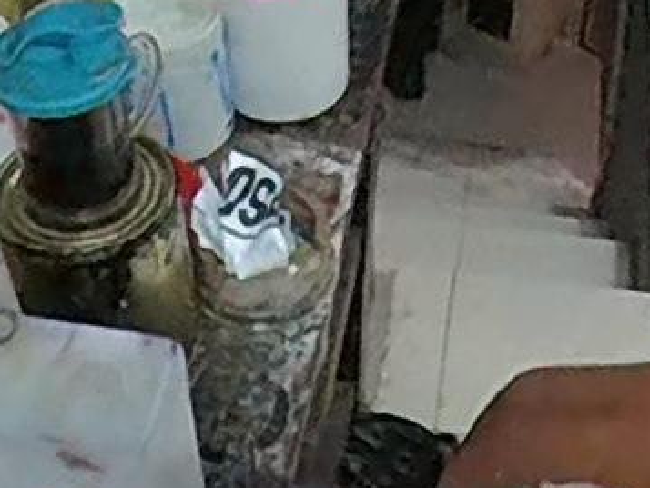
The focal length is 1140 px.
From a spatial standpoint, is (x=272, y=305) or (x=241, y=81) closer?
(x=272, y=305)

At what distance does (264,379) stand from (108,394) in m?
0.26

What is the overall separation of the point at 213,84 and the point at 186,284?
0.593 ft

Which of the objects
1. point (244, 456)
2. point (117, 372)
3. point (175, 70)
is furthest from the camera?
point (175, 70)

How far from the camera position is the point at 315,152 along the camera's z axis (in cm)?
85.4

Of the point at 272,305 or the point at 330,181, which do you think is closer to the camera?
the point at 272,305

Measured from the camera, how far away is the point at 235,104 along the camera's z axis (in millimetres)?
870

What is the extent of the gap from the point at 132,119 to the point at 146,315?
0.13 m

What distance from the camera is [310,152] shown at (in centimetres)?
85.4

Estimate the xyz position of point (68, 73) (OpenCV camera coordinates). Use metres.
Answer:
(-0.128, -0.085, 0.563)

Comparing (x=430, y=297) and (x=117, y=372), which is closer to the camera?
(x=117, y=372)

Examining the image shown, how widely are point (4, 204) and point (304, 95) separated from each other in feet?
1.02

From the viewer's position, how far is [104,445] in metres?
0.48

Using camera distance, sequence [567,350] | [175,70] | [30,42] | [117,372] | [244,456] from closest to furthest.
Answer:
[117,372]
[30,42]
[244,456]
[175,70]
[567,350]

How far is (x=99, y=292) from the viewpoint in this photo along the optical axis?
2.074 ft

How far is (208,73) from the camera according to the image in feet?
2.65

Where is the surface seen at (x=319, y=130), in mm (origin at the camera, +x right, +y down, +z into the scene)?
(-4, -89, 891)

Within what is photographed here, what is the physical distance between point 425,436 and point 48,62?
104.0 centimetres

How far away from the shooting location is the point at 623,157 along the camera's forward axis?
2.37 metres

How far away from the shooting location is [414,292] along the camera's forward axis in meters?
1.86

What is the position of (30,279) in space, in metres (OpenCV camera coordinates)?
(-0.167, 0.020, 0.638)

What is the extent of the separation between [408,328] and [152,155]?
1.21 m

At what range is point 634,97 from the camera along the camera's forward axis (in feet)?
7.41
